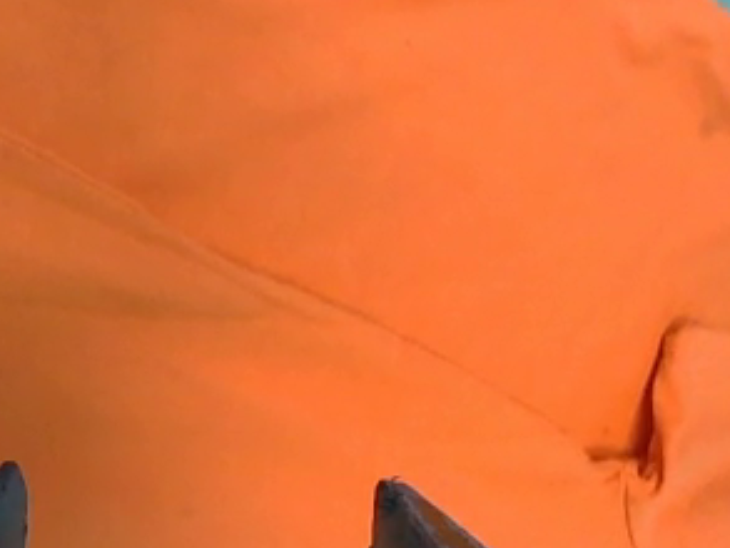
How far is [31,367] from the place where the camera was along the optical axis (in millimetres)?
249

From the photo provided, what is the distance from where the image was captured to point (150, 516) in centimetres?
27.7

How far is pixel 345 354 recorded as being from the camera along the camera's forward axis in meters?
0.313

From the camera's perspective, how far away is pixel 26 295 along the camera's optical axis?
0.245 m

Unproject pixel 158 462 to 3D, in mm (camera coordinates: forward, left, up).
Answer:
(277, 60, -55)

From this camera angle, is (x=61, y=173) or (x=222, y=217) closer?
(x=61, y=173)

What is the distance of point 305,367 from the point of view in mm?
304

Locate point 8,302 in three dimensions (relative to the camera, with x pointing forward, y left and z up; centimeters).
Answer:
(24.3, 9.2, -0.7)

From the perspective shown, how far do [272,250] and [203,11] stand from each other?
0.230 feet

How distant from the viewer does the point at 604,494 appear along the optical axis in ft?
1.299

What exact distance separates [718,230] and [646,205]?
0.154ft

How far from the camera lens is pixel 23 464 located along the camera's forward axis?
0.251 metres

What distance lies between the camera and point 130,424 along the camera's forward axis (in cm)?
26.9

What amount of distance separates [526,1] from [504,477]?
6.55 inches

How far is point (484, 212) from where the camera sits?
0.343 m

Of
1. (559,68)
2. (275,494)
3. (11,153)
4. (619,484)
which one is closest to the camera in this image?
(11,153)

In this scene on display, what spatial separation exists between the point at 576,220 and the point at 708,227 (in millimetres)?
77

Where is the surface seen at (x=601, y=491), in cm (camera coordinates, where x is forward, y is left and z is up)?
(39.5, -9.3, -8.7)

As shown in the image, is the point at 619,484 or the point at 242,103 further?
the point at 619,484

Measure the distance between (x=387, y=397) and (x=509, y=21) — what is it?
0.424 ft

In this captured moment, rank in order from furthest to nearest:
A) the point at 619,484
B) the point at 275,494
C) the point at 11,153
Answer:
the point at 619,484 > the point at 275,494 > the point at 11,153

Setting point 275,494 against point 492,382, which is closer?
point 275,494

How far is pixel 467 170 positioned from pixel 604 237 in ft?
0.246
